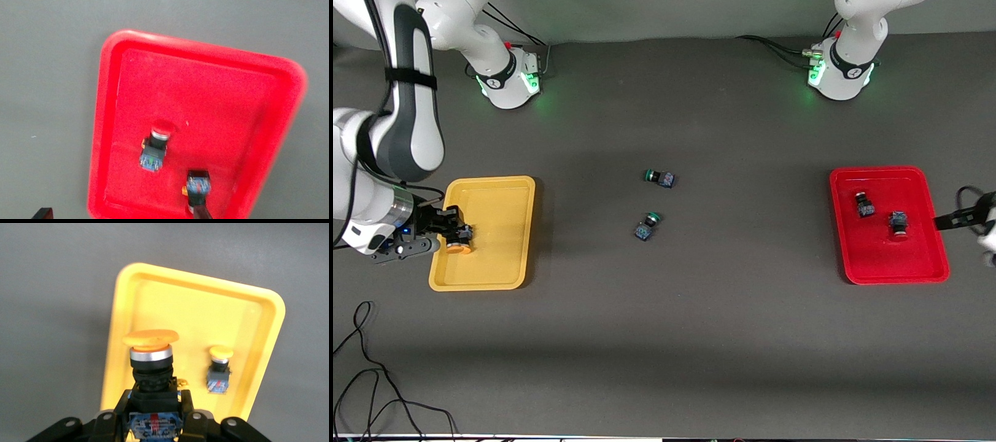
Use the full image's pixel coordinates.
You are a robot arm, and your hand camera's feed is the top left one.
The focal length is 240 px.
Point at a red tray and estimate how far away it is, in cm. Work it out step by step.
Location: (124, 104)
Edges: (93, 125), (274, 159)
Size in the image = √((274 - 93)² + (159 - 125)²) = 184 px
True size ≈ 26.8 cm
Distance from the camera = focal length × true size / size in the image = 240 × 26.8 / 184 = 35.0 cm
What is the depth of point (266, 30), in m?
0.302
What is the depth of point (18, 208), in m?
0.493
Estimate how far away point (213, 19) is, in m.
0.306
